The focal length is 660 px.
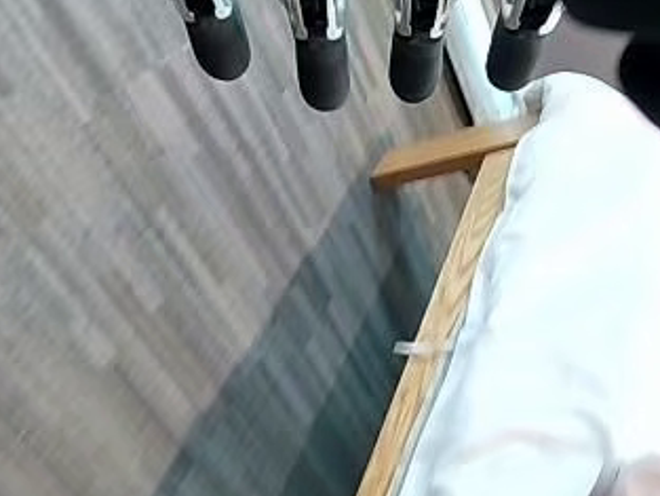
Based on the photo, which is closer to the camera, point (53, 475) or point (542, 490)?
point (542, 490)

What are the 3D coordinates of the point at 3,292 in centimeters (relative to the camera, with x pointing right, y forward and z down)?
(-34.2, 75.3, 4.6)

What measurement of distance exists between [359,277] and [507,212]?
0.40 m

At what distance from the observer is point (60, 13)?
33.59 inches

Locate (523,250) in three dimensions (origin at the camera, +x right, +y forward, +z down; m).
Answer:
(0.276, 0.906, 0.004)

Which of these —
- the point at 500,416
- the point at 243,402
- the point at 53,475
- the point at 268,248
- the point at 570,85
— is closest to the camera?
the point at 500,416

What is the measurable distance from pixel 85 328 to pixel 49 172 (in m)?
0.19

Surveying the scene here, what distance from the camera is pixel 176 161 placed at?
0.97 meters

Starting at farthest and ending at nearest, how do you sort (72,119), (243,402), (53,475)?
1. (243,402)
2. (72,119)
3. (53,475)

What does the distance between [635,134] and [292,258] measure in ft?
2.07

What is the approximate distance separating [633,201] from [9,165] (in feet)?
2.65

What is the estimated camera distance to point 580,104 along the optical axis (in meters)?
1.16

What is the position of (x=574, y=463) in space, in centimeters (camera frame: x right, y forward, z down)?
(23.9, 62.3, 21.1)

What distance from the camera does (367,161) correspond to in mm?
1417

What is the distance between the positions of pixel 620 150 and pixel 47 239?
2.757 feet

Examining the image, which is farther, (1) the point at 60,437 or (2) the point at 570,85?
(2) the point at 570,85

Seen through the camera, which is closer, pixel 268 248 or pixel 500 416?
pixel 500 416

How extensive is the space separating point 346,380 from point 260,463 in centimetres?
26.6

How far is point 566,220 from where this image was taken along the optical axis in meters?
0.92

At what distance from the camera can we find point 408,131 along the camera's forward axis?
1.59 metres

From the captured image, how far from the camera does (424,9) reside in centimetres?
15.3

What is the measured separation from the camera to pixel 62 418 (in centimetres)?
78.7

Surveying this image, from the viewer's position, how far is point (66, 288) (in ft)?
2.66
